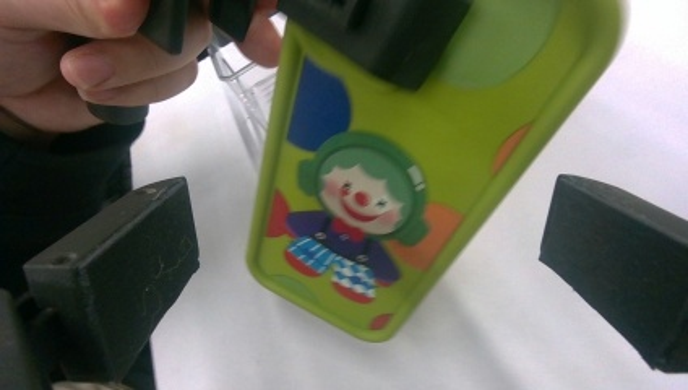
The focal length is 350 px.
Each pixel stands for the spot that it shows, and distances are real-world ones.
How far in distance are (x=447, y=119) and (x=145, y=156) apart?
36.1 cm

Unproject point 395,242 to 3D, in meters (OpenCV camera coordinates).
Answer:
(0.016, 0.014, 0.104)

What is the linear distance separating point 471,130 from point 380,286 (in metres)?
0.065

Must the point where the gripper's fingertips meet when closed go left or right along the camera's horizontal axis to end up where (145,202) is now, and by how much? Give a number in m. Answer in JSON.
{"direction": "left", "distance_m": 0.054}

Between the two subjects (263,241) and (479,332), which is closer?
(263,241)

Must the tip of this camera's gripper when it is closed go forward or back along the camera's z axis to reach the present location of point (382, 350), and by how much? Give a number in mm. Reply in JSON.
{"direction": "forward", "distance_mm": 71}

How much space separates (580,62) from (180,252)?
95 millimetres

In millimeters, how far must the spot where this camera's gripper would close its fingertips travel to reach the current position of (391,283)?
23

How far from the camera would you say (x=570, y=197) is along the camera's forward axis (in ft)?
0.274

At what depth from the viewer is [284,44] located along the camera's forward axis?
3.52 inches

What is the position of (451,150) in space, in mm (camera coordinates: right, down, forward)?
(26, -11, 83)

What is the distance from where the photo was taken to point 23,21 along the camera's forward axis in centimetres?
9.5

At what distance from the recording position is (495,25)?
0.066 m

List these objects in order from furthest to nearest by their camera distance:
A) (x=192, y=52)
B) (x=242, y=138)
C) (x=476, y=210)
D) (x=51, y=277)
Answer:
(x=242, y=138) → (x=192, y=52) → (x=476, y=210) → (x=51, y=277)

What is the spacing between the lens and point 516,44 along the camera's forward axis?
0.218 feet

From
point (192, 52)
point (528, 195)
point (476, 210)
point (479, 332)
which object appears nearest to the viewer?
point (476, 210)

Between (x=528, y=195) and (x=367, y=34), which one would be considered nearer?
(x=367, y=34)

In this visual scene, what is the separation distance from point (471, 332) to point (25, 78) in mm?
213

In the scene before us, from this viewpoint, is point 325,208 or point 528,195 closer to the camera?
point 325,208

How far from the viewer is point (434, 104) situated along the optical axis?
79 millimetres

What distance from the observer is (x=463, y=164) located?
8.4cm

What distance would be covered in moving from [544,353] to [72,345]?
17.5cm

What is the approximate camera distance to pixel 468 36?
0.069 metres

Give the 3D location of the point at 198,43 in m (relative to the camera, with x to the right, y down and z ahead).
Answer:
(-0.050, -0.053, 0.122)

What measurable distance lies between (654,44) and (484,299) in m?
0.199

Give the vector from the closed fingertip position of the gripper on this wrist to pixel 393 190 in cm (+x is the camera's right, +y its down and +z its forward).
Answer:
(0.5, -1.0, -1.7)

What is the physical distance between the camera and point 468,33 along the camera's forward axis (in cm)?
6.8
